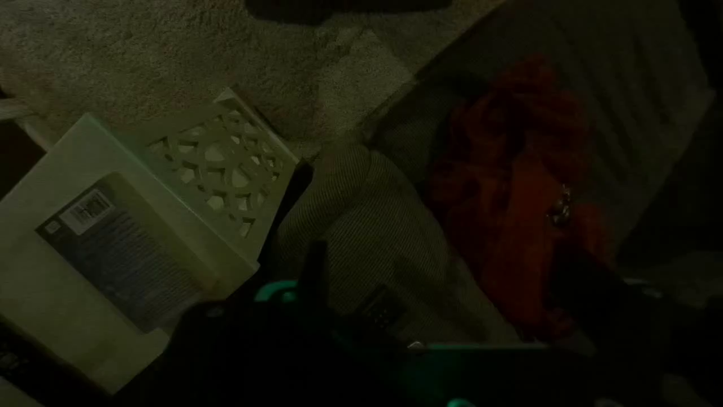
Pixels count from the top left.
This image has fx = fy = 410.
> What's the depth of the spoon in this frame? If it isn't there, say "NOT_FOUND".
NOT_FOUND
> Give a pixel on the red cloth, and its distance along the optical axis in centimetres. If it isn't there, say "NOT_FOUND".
[502, 220], 72.7 cm
